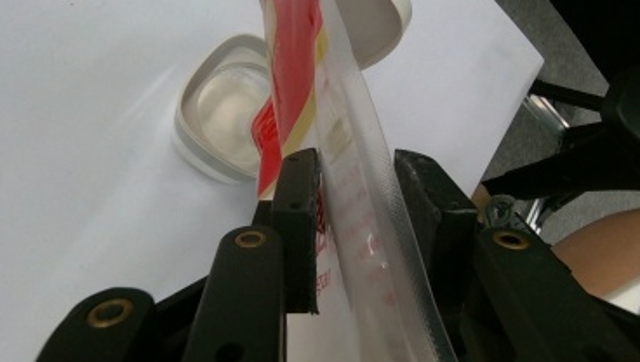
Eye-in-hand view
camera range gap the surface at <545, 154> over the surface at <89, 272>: 118 centimeters
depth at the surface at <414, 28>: 39 centimeters
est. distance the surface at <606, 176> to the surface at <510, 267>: 51 centimeters
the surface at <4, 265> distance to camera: 25 centimeters
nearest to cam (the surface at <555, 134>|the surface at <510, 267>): The surface at <510, 267>
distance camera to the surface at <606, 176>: 47 centimeters
